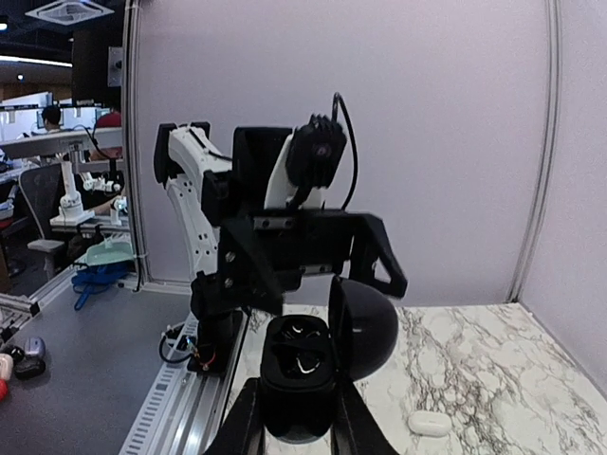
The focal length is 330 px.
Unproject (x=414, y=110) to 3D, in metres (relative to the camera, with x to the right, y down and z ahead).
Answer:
(0.265, -0.255, 0.663)

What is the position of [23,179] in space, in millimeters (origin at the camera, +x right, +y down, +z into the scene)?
(-1394, -236, 1263)

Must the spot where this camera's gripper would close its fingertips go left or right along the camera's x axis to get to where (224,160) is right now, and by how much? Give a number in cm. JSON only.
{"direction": "left", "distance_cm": 10.1}

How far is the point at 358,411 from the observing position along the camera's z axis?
0.07 metres

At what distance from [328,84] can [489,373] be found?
665mm

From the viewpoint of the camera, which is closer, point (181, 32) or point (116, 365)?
point (116, 365)

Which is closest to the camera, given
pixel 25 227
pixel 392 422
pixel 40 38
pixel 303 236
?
pixel 303 236

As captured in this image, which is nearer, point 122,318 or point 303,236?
point 303,236

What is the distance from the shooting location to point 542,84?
628 millimetres

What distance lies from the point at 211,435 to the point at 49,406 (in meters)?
0.28

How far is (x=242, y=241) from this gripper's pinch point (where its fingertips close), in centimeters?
13.2

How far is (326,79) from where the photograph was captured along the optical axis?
645 millimetres

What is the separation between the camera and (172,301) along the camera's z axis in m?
0.71

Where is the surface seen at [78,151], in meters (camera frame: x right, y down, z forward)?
(-0.603, -0.207, 0.756)

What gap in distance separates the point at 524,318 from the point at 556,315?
0.09 metres

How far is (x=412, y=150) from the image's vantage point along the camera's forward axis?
691mm

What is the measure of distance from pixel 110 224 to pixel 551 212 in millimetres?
1468

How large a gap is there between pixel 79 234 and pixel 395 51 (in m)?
1.27

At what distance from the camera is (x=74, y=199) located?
111.7 centimetres

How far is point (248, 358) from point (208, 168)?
1.122ft

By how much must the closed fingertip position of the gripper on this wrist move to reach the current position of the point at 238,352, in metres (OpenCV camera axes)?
(-0.106, 0.181, 0.474)

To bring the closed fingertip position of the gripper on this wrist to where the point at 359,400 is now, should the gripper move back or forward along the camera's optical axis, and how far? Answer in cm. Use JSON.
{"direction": "back", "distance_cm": 1.7}

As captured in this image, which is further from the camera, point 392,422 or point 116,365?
point 116,365

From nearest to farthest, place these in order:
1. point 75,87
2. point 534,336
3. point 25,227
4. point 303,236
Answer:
point 303,236
point 534,336
point 75,87
point 25,227

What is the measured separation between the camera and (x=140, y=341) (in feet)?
1.84

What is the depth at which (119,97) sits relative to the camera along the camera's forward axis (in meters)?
0.77

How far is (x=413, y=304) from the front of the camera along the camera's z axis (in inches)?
31.81
